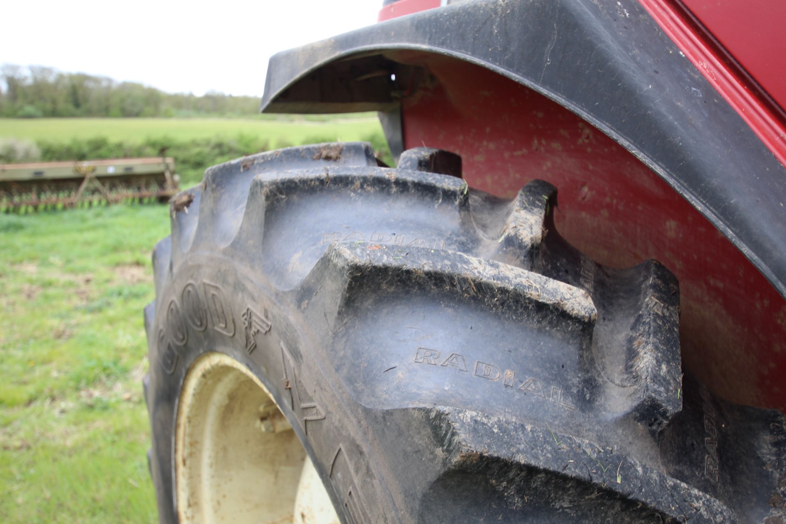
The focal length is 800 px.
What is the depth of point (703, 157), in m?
0.521
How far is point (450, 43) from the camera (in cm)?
66.2
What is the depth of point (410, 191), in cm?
75.1
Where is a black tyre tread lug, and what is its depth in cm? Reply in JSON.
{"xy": [438, 278], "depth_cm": 63.2}
